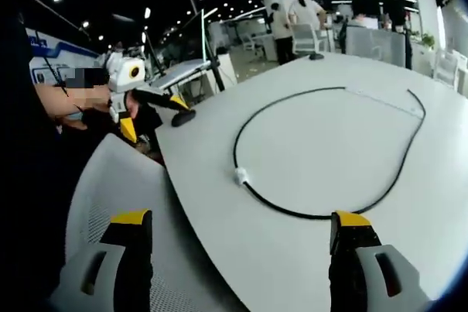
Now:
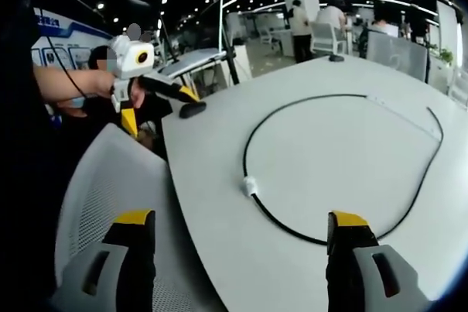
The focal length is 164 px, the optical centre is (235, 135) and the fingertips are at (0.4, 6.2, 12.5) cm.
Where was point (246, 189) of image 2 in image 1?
[238, 178]
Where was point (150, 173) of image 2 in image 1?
[149, 177]
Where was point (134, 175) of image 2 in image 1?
[135, 179]
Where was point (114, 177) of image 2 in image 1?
[117, 181]
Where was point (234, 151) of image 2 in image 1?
[224, 149]
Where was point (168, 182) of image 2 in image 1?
[167, 184]
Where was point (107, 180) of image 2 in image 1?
[111, 184]
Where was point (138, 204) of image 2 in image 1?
[141, 205]
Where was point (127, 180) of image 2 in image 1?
[129, 184]
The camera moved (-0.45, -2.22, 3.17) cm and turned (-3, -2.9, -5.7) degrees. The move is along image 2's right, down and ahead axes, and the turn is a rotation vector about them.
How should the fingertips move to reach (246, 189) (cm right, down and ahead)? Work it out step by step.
Same point in image 1: (238, 178)
Lens distortion: small
Without the rotation = (238, 178) rotated by (3, 2.9, 5.7) degrees = (242, 170)
Parallax in y = 170 - 189 = -19 px
Pixels from centre = 170 - 135 = 35 px
Depth = (focal length × move down - pixels from centre × move ahead) / parallax = (164 × (-2.22) - 35 × 3.17) / (-19) = (-364.08 - 110.95) / (-19) = -475.03 / (-19) = 25.0 cm
Right of the camera ≈ 1.8 cm
Down from the camera ≈ 8.6 cm
Offset = (right, down, depth) - fingertips = (1.8, 8.6, 25.0) - (0.4, 6.2, 12.5) = (1.4, 2.4, 12.5) cm
Between the fingers? no
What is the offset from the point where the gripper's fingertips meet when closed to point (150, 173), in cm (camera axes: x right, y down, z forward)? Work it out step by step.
Same point in image 1: (149, 177)
Lens distortion: significant, but it mostly cancels in the depth
Without the rotation = (149, 177) rotated by (3, 2.9, 5.7) degrees = (157, 159)
Parallax in y = 159 - 173 = -14 px
Pixels from centre = 159 - 135 = 24 px
Depth = (focal length × move down - pixels from centre × move ahead) / parallax = (164 × (-2.22) - 24 × 3.17) / (-14) = (-364.08 - 76.08) / (-14) = -440.16 / (-14) = 31.4 cm
Right of the camera ≈ -18.3 cm
Down from the camera ≈ 8.2 cm
Offset = (right, down, depth) - fingertips = (-18.3, 8.2, 31.4) - (0.4, 6.2, 12.5) = (-18.7, 2.0, 18.9) cm
Between the fingers? no
